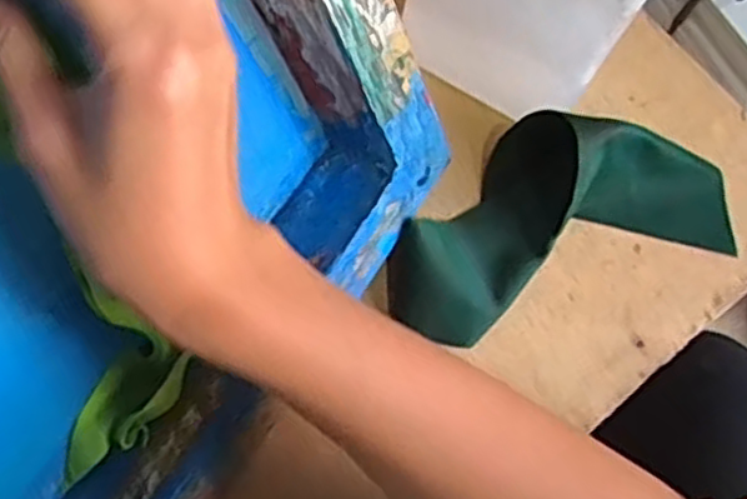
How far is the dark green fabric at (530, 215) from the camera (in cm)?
38.5
